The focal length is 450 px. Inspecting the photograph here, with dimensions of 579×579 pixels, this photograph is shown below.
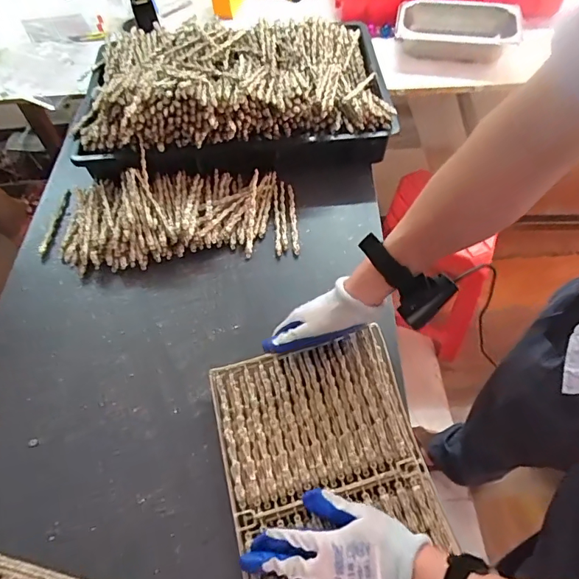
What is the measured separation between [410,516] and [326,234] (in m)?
0.44

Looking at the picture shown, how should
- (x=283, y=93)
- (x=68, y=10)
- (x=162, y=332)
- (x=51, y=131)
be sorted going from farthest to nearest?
(x=51, y=131) → (x=68, y=10) → (x=283, y=93) → (x=162, y=332)

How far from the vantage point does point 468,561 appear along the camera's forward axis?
398mm

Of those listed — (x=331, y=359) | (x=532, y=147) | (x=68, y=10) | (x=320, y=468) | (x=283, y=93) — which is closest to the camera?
(x=532, y=147)

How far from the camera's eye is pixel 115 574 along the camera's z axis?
47.8 cm

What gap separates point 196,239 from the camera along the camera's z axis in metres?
0.72

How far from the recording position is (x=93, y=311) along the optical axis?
691mm

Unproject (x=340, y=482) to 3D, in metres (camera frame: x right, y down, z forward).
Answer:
(0.058, 0.219, 0.511)

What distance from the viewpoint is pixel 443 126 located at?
1870 mm

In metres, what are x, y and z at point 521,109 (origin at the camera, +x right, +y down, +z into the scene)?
(0.208, -0.162, 0.405)

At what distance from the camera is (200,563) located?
0.49 metres

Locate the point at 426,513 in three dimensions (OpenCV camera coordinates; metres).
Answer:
(0.149, 0.243, 0.488)

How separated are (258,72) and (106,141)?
0.978 feet

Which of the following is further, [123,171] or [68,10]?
[68,10]

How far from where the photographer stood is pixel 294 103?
75.4cm

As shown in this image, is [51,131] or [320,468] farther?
[51,131]

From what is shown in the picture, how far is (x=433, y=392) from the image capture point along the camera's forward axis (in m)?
1.35

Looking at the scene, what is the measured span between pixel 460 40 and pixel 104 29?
851 millimetres

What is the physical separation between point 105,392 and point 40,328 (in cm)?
15.4

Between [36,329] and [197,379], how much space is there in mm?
260

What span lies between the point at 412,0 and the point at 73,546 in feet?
4.07

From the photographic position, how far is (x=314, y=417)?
21.56 inches

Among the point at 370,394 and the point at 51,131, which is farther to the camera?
the point at 51,131
